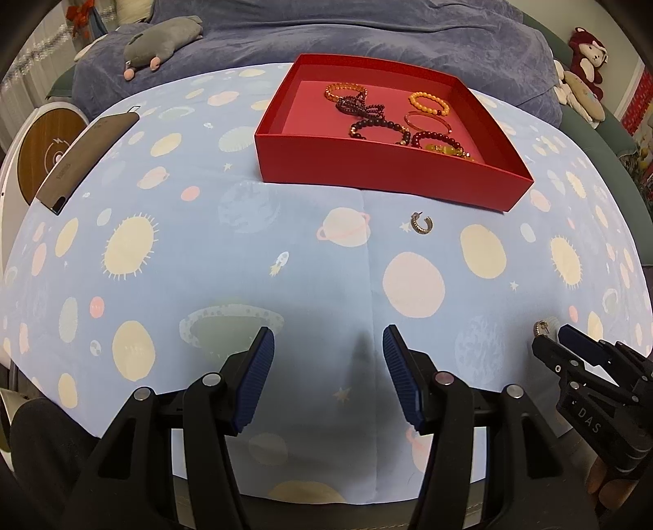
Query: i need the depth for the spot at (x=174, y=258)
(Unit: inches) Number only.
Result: 6.7
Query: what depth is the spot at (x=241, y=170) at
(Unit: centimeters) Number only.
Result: 21.1
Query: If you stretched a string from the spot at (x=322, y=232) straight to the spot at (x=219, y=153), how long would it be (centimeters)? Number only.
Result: 14.7
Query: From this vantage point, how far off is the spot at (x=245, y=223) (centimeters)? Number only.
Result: 18.6
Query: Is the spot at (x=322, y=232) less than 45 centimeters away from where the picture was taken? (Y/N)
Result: Y
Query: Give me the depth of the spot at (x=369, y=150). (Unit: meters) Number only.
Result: 0.164
